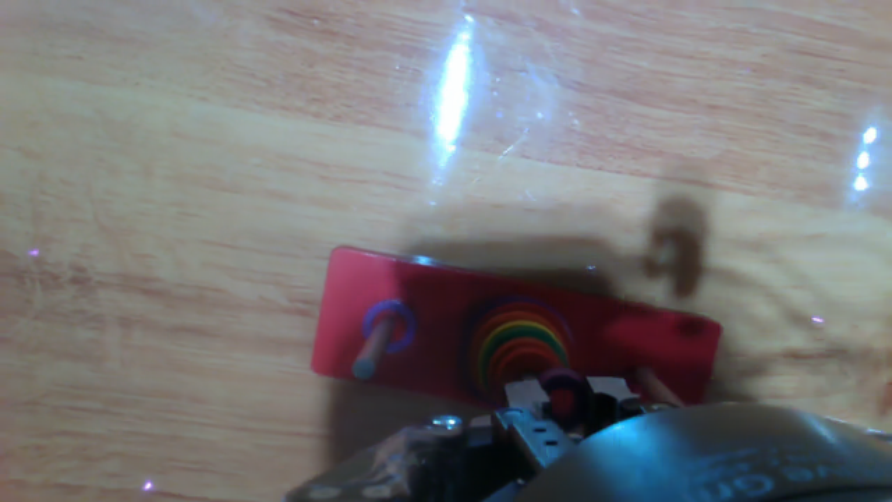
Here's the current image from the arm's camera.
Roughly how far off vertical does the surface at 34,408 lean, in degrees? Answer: 90°
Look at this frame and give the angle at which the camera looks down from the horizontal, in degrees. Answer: 82°
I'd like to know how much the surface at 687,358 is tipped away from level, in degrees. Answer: 1°
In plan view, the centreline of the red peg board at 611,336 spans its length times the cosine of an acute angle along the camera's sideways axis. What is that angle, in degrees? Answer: 12°
